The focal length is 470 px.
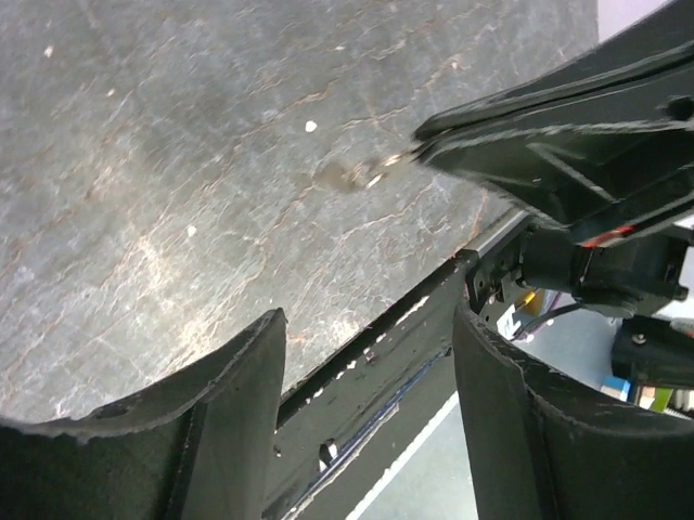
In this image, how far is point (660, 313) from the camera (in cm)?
38.6

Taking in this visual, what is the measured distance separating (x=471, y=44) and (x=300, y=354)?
0.29 metres

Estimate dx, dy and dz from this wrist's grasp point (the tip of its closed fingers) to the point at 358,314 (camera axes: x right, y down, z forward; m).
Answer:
(0.001, 0.021, 0.195)

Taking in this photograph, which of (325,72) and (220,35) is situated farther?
(325,72)

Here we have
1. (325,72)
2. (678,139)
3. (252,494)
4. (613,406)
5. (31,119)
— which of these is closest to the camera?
(613,406)

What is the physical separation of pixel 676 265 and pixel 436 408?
0.23 m

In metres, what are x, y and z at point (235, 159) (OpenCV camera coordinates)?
(-0.061, -0.055, 0.262)

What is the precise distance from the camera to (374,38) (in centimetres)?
31.5

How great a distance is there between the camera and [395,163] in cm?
34.6

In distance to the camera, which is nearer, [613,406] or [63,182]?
[613,406]

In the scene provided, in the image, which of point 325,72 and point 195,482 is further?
point 325,72

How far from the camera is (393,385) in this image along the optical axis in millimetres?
380

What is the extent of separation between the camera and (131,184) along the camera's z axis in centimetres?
22.8

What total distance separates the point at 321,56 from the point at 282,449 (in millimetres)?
252

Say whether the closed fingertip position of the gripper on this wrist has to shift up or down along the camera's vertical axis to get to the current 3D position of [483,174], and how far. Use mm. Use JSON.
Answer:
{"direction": "up", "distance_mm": 50}

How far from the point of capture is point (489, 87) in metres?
0.41

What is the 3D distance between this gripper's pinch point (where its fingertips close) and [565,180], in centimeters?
10.0

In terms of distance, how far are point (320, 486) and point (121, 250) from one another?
8.51 inches

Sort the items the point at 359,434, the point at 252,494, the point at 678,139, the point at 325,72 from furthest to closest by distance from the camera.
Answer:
the point at 359,434, the point at 325,72, the point at 678,139, the point at 252,494

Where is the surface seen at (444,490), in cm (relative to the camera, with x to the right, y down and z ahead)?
(9.6, 22.8, 45.7)

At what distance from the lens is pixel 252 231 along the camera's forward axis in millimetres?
276

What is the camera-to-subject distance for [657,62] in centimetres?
14.2

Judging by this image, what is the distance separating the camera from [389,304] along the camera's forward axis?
1.200 feet

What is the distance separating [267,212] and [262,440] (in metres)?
0.18

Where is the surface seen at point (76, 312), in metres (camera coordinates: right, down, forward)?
(-0.123, 0.024, 0.221)

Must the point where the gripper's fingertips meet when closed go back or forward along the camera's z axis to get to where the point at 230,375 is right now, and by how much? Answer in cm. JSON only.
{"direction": "back", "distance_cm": 5.6}

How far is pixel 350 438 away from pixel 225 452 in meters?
0.29
